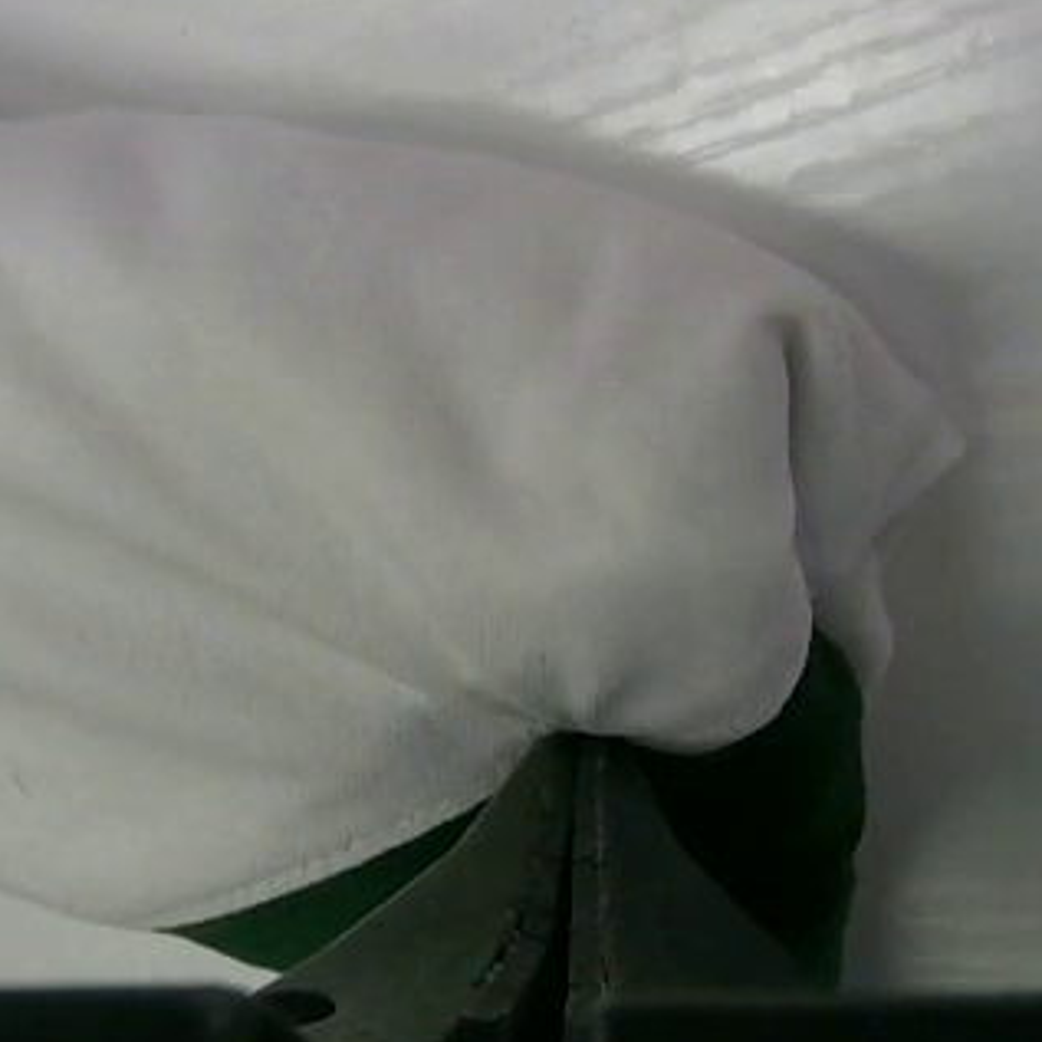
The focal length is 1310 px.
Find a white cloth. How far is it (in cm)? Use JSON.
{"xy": [139, 504], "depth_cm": 15.8}
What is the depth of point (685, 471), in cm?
13.1
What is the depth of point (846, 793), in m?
0.15
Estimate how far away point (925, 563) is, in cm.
14.4
